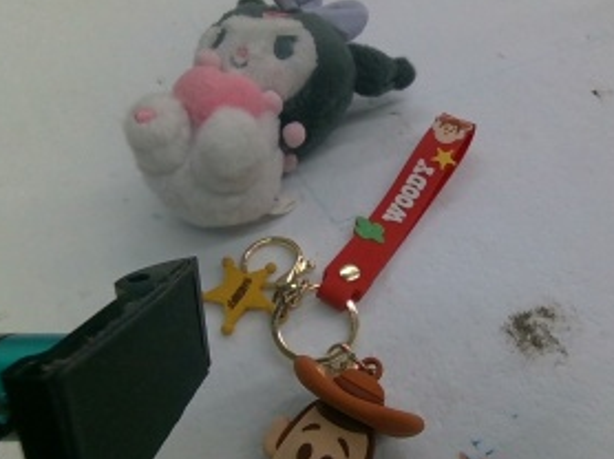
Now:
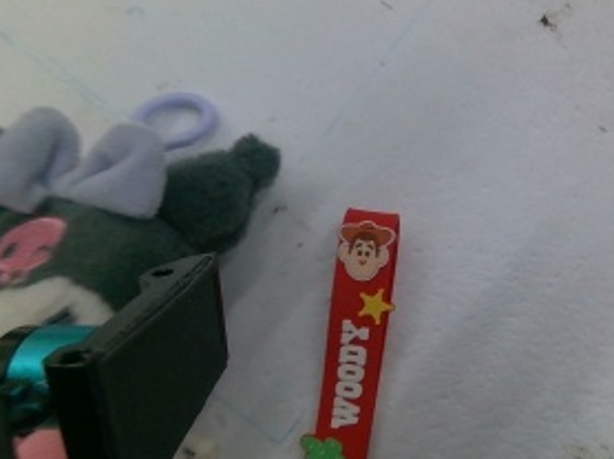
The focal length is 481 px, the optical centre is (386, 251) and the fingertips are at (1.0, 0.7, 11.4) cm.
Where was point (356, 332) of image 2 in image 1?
[425, 168]
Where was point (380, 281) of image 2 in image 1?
[453, 146]
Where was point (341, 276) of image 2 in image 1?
[428, 136]
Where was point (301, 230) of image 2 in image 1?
[404, 127]
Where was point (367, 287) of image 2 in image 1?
[443, 146]
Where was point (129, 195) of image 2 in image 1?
[344, 23]
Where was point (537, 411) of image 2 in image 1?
[530, 271]
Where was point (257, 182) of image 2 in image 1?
[397, 78]
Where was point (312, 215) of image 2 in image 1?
[415, 123]
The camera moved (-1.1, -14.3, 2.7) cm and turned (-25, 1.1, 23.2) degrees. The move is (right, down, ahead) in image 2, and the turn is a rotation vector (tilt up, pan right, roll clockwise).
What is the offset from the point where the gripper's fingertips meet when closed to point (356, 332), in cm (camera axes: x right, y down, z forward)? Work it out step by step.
Same point in image 1: (425, 168)
Lens distortion: small
With the camera's turn undone = (425, 168) rotated by (25, -1.1, -23.2) degrees = (331, -86)
Disparity in y = -86 - 332 = -418 px
Pixels from centre = -86 - 251 = -337 px
Depth = (focal length * move down - pixels from centre * move ahead) / disparity = (481 * (-14.3) - (-337) * 2.7) / (-418) = (-6878.3 - (-909.9)) / (-418) = -5968.4 / (-418) = 14.3 cm
Right of the camera = (x - centre x) * depth / focal length = (356 - 386) * 14.3 / 481 = -0.9 cm
Down from the camera = (y - centre y) * depth / focal length = (332 - 251) * 14.3 / 481 = 2.4 cm
From the fingertips = (right, down, depth) - fingertips = (-0.9, 2.4, 14.3) - (1.0, 0.7, 11.4) = (-1.9, 1.7, 2.9) cm
Between the fingers? no
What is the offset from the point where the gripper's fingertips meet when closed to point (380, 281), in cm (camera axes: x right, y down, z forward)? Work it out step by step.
Same point in image 1: (453, 146)
Lens distortion: small
With the camera's turn undone = (453, 146) rotated by (25, -1.1, -23.2) degrees = (351, -131)
Disparity in y = -131 - 281 = -412 px
Pixels from centre = -131 - 251 = -382 px
Depth = (focal length * move down - pixels from centre * move ahead) / disparity = (481 * (-14.3) - (-382) * 2.7) / (-412) = (-6878.3 - (-1031.4)) / (-412) = -5846.9 / (-412) = 14.2 cm
Right of the camera = (x - centre x) * depth / focal length = (380 - 386) * 14.2 / 481 = -0.2 cm
Down from the camera = (y - centre y) * depth / focal length = (281 - 251) * 14.2 / 481 = 0.9 cm
From the fingertips = (right, down, depth) - fingertips = (-0.2, 0.9, 14.2) - (1.0, 0.7, 11.4) = (-1.2, 0.2, 2.8) cm
Between the fingers? no
